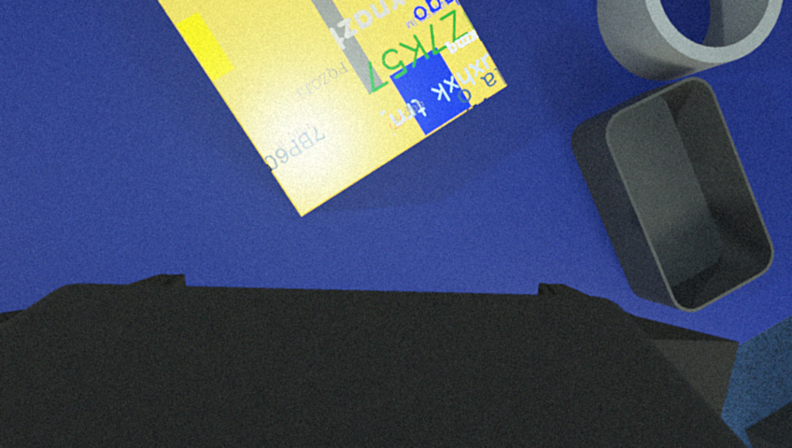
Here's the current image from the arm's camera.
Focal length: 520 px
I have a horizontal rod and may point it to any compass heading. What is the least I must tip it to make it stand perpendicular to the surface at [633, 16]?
approx. 0 deg
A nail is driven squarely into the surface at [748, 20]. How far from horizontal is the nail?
approx. 0 deg
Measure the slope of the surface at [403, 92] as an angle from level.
approx. 0 deg
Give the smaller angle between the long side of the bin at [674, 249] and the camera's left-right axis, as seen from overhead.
approx. 64 deg
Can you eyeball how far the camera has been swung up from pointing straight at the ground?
approx. 10 deg
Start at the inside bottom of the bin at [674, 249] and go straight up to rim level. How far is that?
approx. 1.5 inches
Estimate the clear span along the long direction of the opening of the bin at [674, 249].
approx. 5.1 inches
